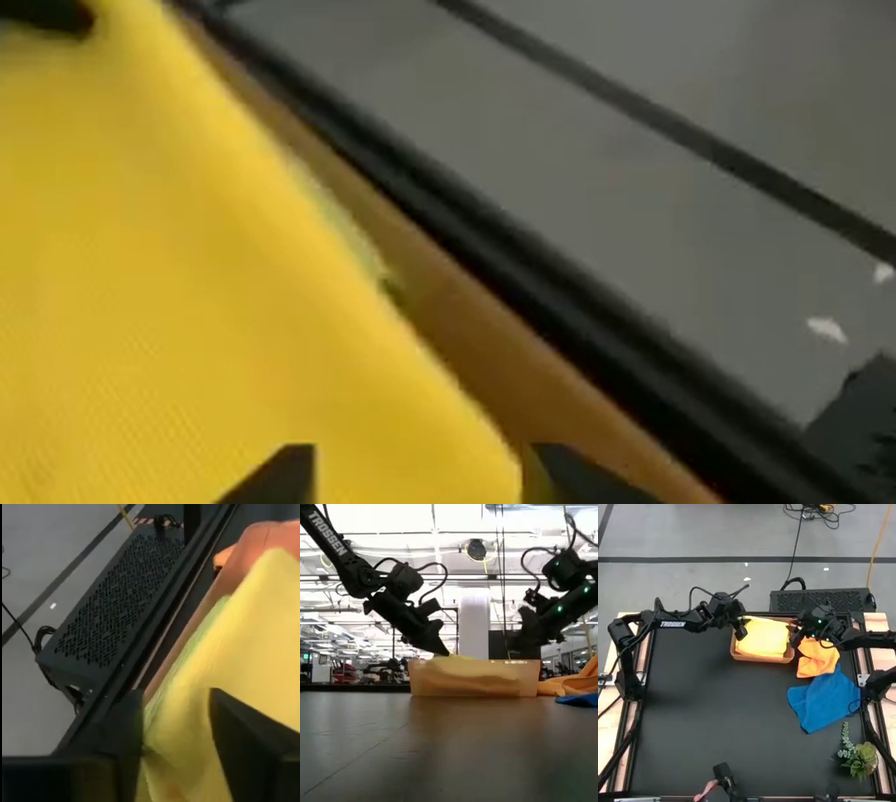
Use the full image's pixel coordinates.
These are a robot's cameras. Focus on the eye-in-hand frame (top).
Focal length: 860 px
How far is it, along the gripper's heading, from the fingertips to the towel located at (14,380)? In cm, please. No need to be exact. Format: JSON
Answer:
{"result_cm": 8}
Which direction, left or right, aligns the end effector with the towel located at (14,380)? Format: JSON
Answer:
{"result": "left"}
